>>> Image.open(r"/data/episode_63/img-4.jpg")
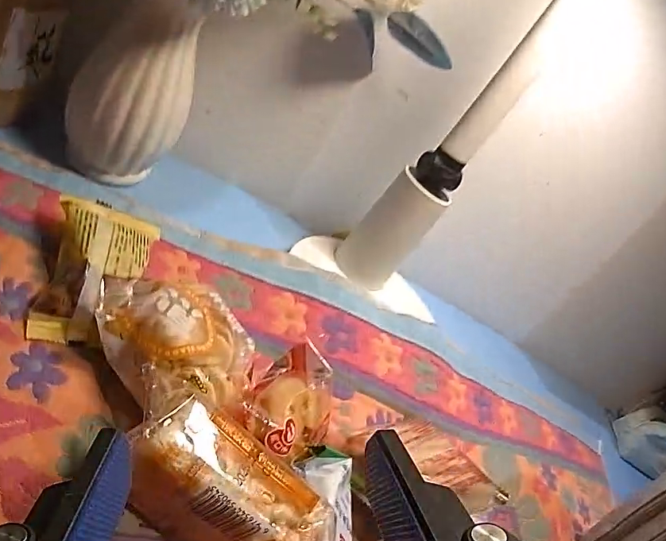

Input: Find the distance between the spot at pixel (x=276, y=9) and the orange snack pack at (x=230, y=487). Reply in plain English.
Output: Measured point to point, the spot at pixel (x=276, y=9) and the orange snack pack at (x=230, y=487) are 0.352 meters apart.
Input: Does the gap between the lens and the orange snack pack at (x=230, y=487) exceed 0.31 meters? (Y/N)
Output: N.
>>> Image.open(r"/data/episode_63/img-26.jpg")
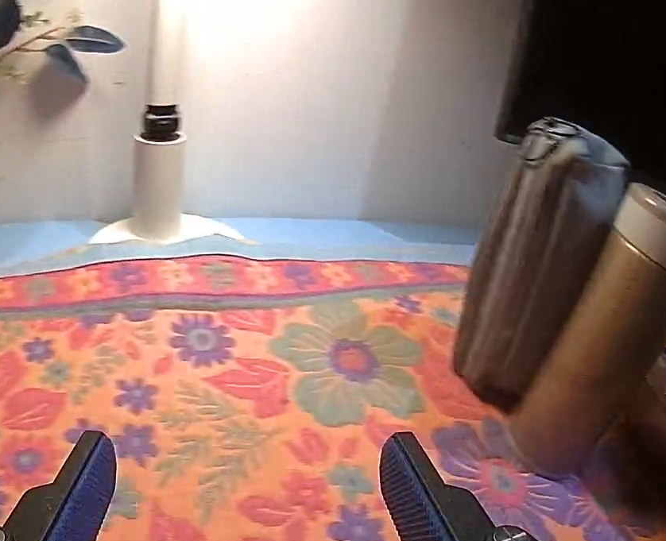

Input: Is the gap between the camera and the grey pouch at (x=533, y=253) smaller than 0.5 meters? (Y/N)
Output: Y.
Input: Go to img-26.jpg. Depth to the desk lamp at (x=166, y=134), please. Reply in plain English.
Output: The desk lamp at (x=166, y=134) lies at roughly 0.416 meters from the camera.
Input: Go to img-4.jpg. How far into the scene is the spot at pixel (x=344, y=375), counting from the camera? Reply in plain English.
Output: From the lens, the spot at pixel (x=344, y=375) is about 0.308 meters away.
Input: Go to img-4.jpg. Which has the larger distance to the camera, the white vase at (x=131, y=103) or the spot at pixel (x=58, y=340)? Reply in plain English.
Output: Between the white vase at (x=131, y=103) and the spot at pixel (x=58, y=340), the one lying at greater depth is the white vase at (x=131, y=103).
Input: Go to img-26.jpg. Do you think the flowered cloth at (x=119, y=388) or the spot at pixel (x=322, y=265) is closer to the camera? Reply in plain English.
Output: Between the flowered cloth at (x=119, y=388) and the spot at pixel (x=322, y=265), the one that comes first in depth is the flowered cloth at (x=119, y=388).
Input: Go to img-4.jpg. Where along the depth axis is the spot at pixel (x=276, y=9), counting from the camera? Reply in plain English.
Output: In camera coordinates, the spot at pixel (x=276, y=9) has a depth of 0.355 meters.
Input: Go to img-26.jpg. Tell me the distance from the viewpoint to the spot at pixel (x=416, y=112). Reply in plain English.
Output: The estimated depth of the spot at pixel (x=416, y=112) from the camera is 0.574 meters.
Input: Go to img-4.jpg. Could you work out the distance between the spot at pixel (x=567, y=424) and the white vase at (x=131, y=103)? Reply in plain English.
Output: A string stretched from the spot at pixel (x=567, y=424) to the white vase at (x=131, y=103) would measure 0.518 meters.
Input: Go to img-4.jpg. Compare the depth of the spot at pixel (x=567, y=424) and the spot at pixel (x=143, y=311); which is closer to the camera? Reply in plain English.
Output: The nearer to the camera, of the spot at pixel (x=567, y=424) and the spot at pixel (x=143, y=311), is the spot at pixel (x=143, y=311).
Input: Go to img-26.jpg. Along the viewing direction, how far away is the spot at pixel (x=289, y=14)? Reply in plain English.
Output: Relative to the camera, the spot at pixel (x=289, y=14) sits at a depth of 0.462 meters.
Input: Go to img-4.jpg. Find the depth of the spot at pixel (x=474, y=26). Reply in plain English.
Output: Measured from the camera, the spot at pixel (x=474, y=26) is 0.355 meters away.
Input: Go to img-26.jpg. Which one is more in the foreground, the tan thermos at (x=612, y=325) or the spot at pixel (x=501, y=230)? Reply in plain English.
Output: Between the spot at pixel (x=501, y=230) and the tan thermos at (x=612, y=325), the nearer to the camera turns out to be the tan thermos at (x=612, y=325).
